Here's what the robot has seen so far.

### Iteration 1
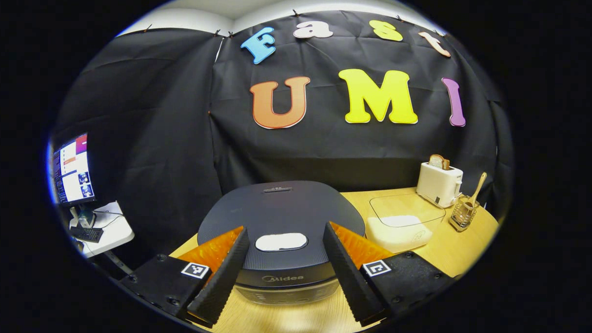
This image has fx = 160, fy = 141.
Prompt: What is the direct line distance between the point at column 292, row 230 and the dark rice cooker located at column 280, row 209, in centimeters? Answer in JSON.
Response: {"value_cm": 4.9}

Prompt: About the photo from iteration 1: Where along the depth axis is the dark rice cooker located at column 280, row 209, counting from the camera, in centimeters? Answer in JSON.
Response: {"value_cm": 19.6}

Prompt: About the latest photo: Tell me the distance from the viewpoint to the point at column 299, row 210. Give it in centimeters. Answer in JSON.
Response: {"value_cm": 19.2}


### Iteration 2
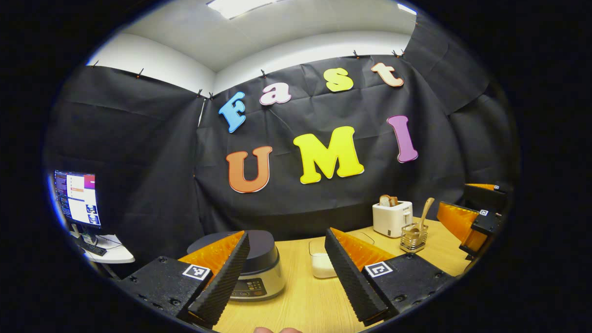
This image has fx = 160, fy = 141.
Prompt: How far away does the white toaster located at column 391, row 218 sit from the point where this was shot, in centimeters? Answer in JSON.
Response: {"value_cm": 48.5}

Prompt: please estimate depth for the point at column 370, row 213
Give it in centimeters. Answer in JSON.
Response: {"value_cm": 68.9}

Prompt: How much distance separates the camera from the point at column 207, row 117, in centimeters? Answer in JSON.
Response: {"value_cm": 108.2}

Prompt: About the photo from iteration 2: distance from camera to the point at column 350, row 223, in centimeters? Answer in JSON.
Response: {"value_cm": 70.7}

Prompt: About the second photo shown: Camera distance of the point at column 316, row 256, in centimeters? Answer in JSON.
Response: {"value_cm": 39.4}

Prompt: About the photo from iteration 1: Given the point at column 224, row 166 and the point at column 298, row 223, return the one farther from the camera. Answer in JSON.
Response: {"value": "point at column 224, row 166"}

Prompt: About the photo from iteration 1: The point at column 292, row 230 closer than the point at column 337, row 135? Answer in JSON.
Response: {"value": true}

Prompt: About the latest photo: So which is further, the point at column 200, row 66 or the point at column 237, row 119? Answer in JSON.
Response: {"value": "point at column 200, row 66"}

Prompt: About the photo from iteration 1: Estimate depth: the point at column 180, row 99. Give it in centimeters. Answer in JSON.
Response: {"value_cm": 59.4}

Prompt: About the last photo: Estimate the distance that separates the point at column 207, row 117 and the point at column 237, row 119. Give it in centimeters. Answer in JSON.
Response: {"value_cm": 34.6}

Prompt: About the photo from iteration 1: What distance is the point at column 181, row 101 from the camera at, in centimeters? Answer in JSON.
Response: {"value_cm": 60.2}

